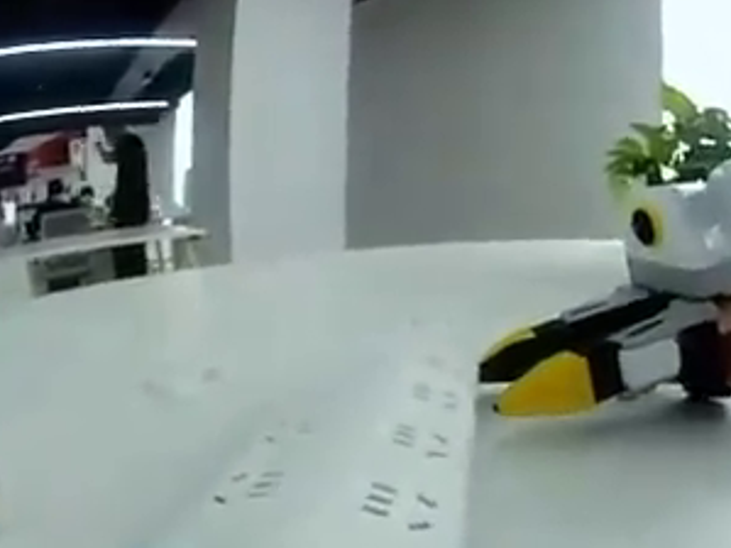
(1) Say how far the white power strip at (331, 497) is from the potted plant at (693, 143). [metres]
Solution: 0.926m
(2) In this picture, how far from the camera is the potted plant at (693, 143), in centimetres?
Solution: 78.1cm
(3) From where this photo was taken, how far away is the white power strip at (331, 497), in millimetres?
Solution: 145mm
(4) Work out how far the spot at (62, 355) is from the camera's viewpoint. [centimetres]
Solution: 39.7cm
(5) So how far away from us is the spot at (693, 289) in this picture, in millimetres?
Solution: 246mm
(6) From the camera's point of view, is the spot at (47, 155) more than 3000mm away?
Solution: yes
